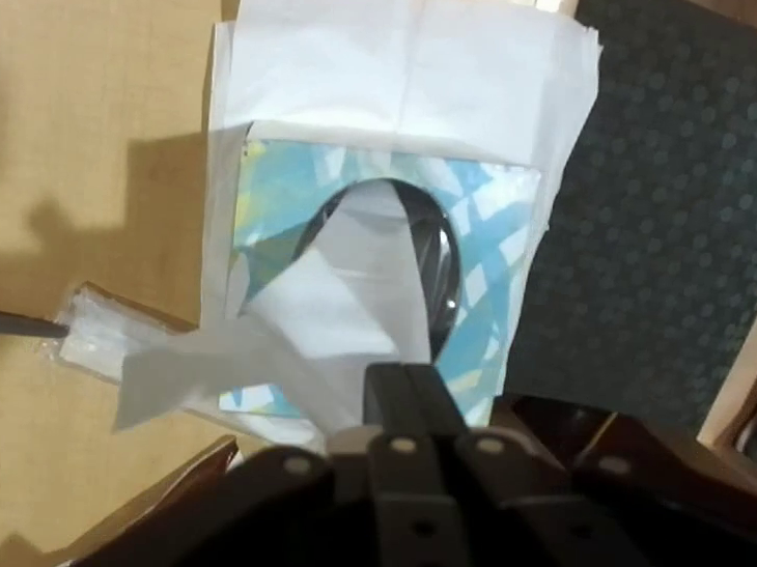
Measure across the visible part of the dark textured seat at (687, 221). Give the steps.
Actual span ≈ 38.5 cm
Edge pixels: (637, 416), (739, 23)
Apparent span = √((739 − 637)² + (416 − 23)²) = 406 px
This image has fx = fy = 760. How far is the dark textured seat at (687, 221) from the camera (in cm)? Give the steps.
Depth = focal length × actual span / apparent span = 760 × 38.5 / 406 = 72.1 cm
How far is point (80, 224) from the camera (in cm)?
41.8
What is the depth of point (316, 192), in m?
0.28
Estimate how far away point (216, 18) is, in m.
0.38
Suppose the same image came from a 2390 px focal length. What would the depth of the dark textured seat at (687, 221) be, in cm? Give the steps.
Depth = focal length × actual span / apparent span = 2390 × 38.5 / 406 = 226.6 cm
